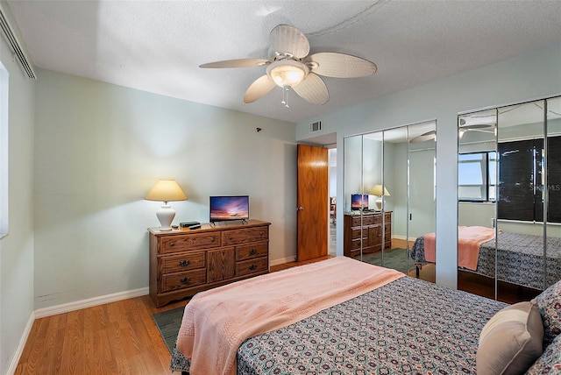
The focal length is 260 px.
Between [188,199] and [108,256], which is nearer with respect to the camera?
[108,256]

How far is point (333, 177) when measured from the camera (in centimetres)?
1126

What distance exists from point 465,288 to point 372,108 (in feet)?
8.03

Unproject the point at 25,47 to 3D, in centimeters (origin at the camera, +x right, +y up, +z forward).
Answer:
(-222, 122, 223)

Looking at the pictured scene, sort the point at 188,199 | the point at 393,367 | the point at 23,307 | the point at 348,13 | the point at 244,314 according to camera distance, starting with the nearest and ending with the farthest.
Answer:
the point at 393,367
the point at 244,314
the point at 348,13
the point at 23,307
the point at 188,199

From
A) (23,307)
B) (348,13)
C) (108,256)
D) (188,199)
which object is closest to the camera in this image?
(348,13)

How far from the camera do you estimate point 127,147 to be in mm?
3145

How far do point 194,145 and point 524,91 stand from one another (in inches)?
147

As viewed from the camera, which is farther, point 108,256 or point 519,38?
point 108,256

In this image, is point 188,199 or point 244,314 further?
point 188,199

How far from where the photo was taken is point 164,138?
3.40 m

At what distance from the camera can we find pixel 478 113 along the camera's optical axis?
267 cm

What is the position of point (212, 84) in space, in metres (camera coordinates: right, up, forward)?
(-0.80, 1.21, 3.00)

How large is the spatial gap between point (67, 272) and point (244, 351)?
2.68 m

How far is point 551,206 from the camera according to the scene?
2.29 metres

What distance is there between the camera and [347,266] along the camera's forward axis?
7.70 feet

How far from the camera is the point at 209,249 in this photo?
322 centimetres

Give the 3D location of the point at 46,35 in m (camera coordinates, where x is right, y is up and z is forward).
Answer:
(-1.89, 1.23, 2.08)

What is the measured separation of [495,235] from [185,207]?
12.0 ft

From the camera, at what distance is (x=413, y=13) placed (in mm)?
1792

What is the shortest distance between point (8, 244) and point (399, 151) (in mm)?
3965

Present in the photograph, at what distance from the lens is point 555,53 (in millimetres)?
2186

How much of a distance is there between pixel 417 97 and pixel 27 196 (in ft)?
13.9
